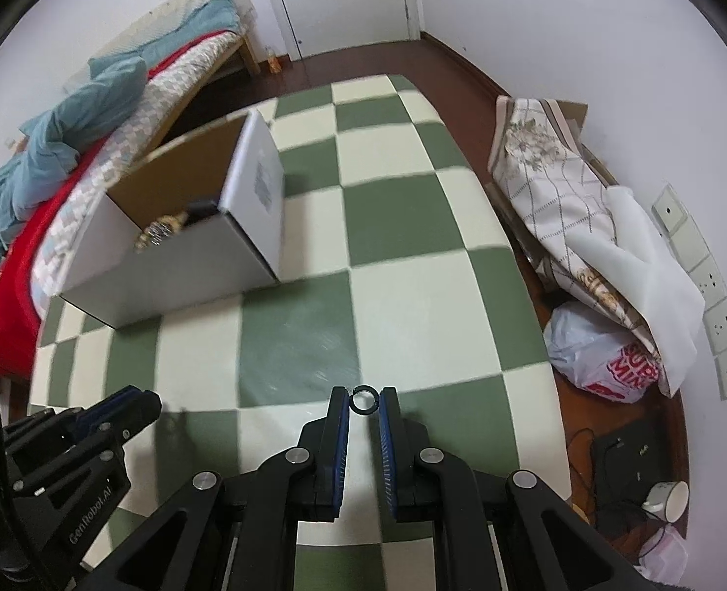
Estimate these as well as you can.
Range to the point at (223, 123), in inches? It's about 7 inches away.
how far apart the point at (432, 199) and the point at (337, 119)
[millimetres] The distance is about 159 millimetres.
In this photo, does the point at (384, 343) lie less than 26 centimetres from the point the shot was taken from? Yep
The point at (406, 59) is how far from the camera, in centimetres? 139 centimetres from the camera.
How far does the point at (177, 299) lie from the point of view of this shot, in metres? Depth: 0.19 metres.
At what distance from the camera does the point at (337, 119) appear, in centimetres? 28 centimetres from the camera.
